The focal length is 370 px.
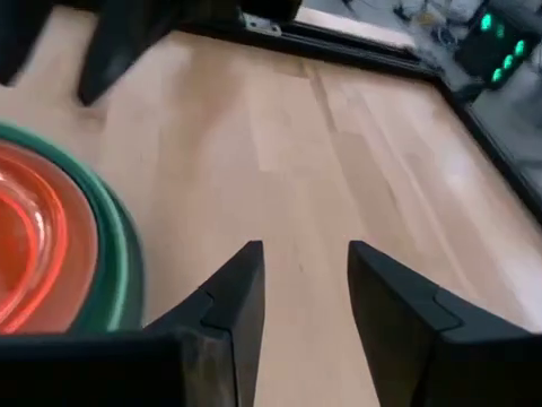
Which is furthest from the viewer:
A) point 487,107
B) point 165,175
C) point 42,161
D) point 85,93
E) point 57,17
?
point 487,107

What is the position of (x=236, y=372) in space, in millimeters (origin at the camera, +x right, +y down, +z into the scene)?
(-6, 30, 65)

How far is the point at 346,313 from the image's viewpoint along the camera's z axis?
27.6 centimetres

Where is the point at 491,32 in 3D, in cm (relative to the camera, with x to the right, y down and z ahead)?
(172.3, -133.6, 285.3)

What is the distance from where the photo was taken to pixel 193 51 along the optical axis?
0.456 meters

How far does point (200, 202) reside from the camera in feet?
0.994

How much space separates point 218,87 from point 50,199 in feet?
0.813

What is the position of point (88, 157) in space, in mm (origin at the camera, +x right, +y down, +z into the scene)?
(-149, -37, 298)

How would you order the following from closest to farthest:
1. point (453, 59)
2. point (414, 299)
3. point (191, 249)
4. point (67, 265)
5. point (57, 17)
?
point (414, 299) < point (67, 265) < point (191, 249) < point (57, 17) < point (453, 59)

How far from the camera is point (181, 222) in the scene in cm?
28.5

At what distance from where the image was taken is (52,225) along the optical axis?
214mm

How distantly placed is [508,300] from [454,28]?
150.27 inches

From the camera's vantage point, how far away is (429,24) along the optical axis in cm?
346.7

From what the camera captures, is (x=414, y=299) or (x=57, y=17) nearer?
(x=414, y=299)

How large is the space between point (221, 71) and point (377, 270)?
40.9cm

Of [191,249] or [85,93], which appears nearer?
[85,93]

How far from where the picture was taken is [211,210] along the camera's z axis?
0.987 feet

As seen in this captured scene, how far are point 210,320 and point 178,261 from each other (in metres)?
0.208

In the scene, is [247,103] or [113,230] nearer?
[113,230]

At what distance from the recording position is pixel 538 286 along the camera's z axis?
359 mm

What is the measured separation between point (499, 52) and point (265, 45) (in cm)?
303.5

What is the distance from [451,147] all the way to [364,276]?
0.464m

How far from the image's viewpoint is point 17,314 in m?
0.177
